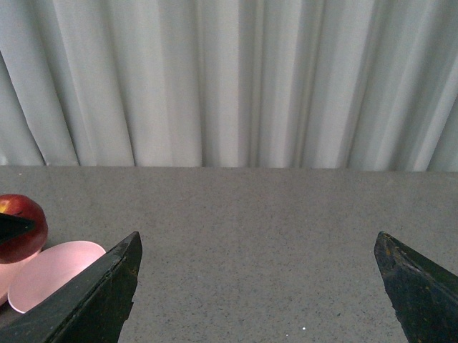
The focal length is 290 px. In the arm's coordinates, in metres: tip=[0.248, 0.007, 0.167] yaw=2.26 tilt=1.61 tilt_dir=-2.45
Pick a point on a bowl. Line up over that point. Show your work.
Bowl: pixel (61, 262)
Going straight down, the gripper lands: below the image
Offset right in the image ~ -0.273 m
Offset up in the image ~ 0.244 m
Image right, in the arm's axes = (cos(yaw), sin(yaw)) = (cos(2.26), sin(2.26)) = (-0.636, 0.772)
Image up, in the arm's axes = (-sin(yaw), cos(yaw)) = (-0.772, -0.636)
Move = offset right * image right + offset up * image up = -0.273 * (-0.636, 0.772) + 0.244 * (-0.772, -0.636) = (-0.015, -0.366) m
Goal = tip + move = (0.248, 0.007) + (-0.015, -0.366) = (0.233, -0.359) m
Distance to move = sqrt((-0.015)**2 + (-0.366)**2) = 0.366 m
Already lined up (within 0.02 m)? 0.366 >= 0.02, so no
